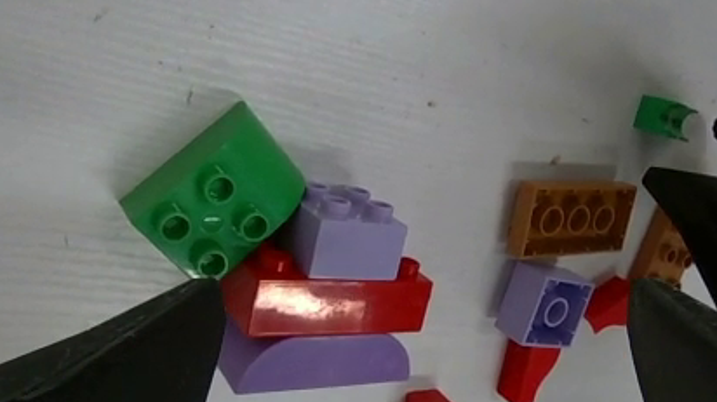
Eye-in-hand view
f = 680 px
Is the width of the green brick seen at column 230, row 187 shorter than 1 in?
Answer: No
Is the dark green lego seen at column 660, row 117 found to the left or right of the purple lego seen at column 543, row 303 in this wrist-cam image?
Answer: Right
left or right: which way does the dark green lego seen at column 660, row 117 go to reach the green brick seen at column 230, row 187?
Answer: Left
to bring the green brick seen at column 230, row 187 to the dark green lego seen at column 660, row 117, closer to camera or farther from camera?
Answer: Farther
